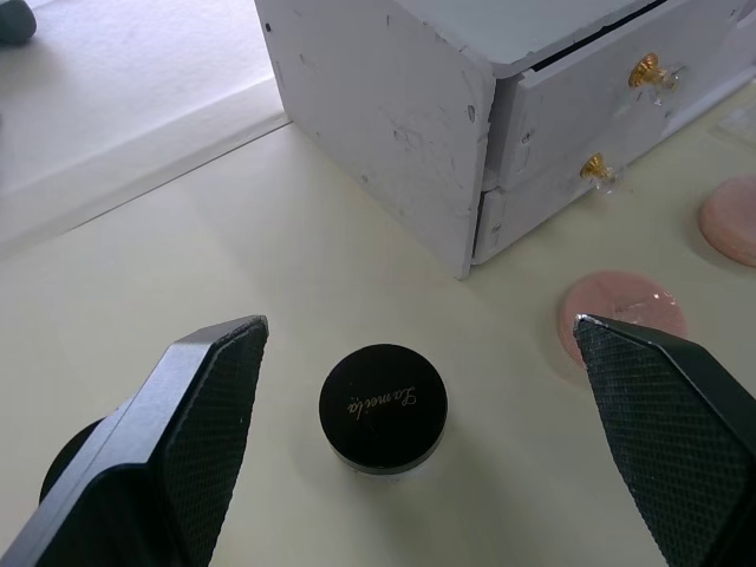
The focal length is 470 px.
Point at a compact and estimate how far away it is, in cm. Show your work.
Location: (384, 395)
Endpoints: (383, 345), (383, 474)
Apparent size = 474 - 345 = 129 px
Physical size ≈ 5.1 cm
Distance = focal length · physical size / apparent size = 470 · 5.1 / 129 = 18.6 cm
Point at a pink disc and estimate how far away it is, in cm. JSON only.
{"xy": [728, 213], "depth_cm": 25.2}
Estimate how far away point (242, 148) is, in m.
0.33
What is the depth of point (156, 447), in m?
0.06
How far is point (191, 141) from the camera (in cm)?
33.4
